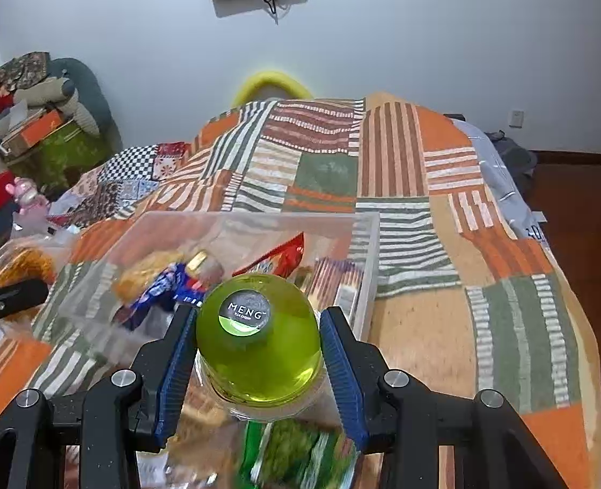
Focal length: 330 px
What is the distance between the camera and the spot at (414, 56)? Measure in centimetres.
126.0 centimetres
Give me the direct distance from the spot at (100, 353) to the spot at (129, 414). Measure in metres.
0.274 metres
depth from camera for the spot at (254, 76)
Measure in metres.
1.381 metres
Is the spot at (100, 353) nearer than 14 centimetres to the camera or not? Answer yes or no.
no
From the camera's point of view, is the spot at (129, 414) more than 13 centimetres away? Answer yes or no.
no
